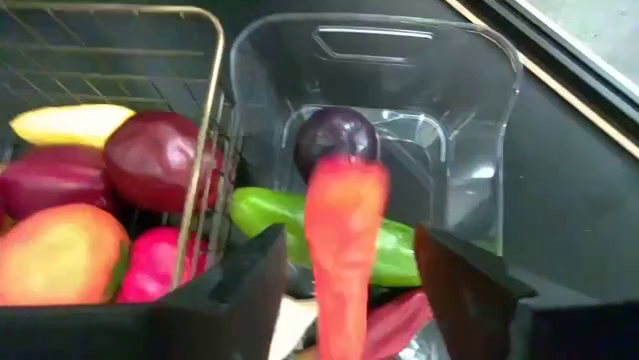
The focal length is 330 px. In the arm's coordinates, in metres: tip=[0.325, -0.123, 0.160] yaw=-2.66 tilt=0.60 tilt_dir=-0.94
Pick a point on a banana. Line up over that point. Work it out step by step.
Banana: at (72, 124)
Going straight down, the gripper lands at: (357, 244)
Gap right in the image ≈ -0.234 m
Gap up in the image ≈ 0.099 m
Image right, in the arm's axes = (cos(yaw), sin(yaw)) = (cos(-2.66), sin(-2.66)) = (-0.886, -0.463)
Image up, in the arm's axes = (-sin(yaw), cos(yaw)) = (0.463, -0.886)
Move = gap right × image right + gap up × image up = -0.234 × (-0.886, -0.463) + 0.099 × (0.463, -0.886) = (0.253, 0.021) m
Goal = tip + move = (0.325, -0.123) + (0.253, 0.021) = (0.578, -0.102) m
Distance to move = √(0.253² + 0.021²) = 0.254 m
Lined up to begin with (within 0.02 m)? 0.254 ≥ 0.02, so no
